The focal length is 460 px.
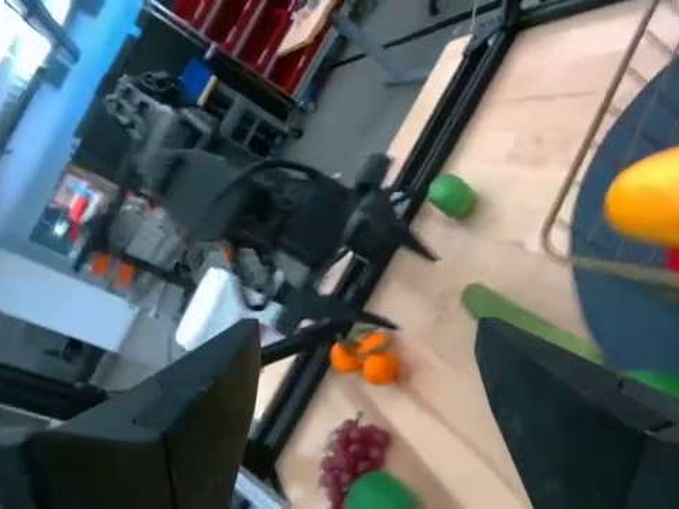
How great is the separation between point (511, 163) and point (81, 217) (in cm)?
275.4

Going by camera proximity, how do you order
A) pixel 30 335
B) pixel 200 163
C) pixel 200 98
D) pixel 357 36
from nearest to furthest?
pixel 200 163, pixel 357 36, pixel 200 98, pixel 30 335

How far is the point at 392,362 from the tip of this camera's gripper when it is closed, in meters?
0.432

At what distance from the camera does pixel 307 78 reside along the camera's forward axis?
4.278 meters

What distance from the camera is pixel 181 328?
2.391 m

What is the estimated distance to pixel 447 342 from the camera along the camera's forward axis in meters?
0.501

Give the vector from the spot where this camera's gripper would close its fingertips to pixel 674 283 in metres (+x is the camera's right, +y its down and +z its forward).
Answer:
(0.159, -0.005, 0.121)

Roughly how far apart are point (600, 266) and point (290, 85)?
4.313m

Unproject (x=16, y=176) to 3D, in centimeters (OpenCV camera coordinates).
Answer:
(-314.5, -76.3, 429.5)

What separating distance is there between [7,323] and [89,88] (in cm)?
273.7

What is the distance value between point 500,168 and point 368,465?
37.2cm

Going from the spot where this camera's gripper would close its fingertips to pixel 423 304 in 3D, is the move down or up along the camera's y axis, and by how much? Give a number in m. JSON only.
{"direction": "down", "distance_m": 0.042}

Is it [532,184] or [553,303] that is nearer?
[553,303]

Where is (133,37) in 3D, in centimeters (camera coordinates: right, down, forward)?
(-184.2, -193.9, 399.9)

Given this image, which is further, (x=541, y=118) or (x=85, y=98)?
(x=85, y=98)

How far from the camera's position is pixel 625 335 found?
35.3 centimetres

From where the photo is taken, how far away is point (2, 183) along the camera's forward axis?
4.287 metres

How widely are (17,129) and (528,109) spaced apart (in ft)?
16.359

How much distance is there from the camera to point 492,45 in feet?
2.156

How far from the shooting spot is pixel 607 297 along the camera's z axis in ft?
1.235

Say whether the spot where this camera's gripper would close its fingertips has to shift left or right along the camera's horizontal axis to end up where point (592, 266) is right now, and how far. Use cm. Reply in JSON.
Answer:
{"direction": "right", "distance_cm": 13.7}

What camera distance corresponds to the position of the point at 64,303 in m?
4.980

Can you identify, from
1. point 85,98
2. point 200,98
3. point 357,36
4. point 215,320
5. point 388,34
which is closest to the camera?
point 215,320

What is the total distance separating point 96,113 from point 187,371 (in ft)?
15.275

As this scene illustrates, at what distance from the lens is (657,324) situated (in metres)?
0.338

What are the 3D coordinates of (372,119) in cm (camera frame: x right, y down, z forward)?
(22.0, -91.1, 310.1)

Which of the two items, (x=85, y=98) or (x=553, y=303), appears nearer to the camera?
(x=553, y=303)
